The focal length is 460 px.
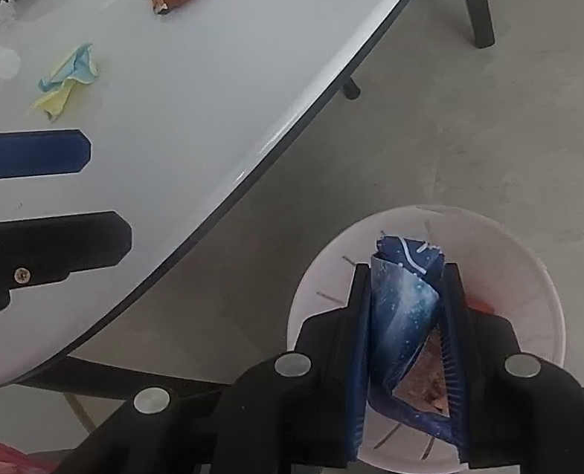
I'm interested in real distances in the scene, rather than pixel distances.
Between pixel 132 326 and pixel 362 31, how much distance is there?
1.114 m

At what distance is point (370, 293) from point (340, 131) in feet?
3.318

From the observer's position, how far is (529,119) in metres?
0.888

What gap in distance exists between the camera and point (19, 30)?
0.443 m

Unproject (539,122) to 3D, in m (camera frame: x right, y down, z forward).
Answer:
(0.539, -0.246, 0.877)

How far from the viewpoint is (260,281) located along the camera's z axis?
3.456 feet

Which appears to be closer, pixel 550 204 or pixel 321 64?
pixel 321 64

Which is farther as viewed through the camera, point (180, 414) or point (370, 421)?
point (370, 421)

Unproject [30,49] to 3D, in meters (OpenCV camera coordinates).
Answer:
(-0.293, -0.179, 0.405)

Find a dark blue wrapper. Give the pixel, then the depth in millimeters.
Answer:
[405, 315], 100 millimeters

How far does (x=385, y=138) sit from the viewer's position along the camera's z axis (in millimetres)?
1024

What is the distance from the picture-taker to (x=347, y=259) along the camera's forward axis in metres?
0.464

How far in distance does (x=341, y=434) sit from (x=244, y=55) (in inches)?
9.27

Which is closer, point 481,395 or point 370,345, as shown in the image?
point 481,395

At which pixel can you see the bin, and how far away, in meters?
(531, 278), 0.375 meters

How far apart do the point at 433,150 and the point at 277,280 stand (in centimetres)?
45.5

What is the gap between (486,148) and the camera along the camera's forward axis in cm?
91.5

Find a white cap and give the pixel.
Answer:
[7, 62]

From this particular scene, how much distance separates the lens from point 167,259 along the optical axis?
0.800 ft

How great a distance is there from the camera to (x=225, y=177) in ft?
0.775
